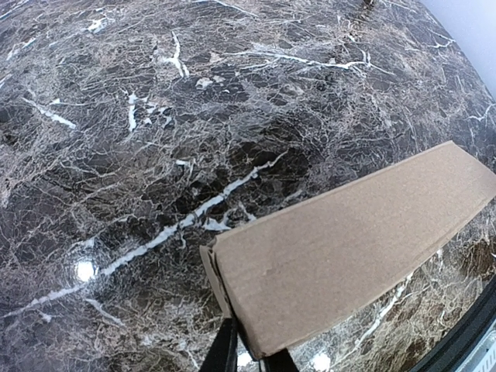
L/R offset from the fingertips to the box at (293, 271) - 0.7 inches right
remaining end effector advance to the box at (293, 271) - 0.4 inches
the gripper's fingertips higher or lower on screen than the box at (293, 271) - lower
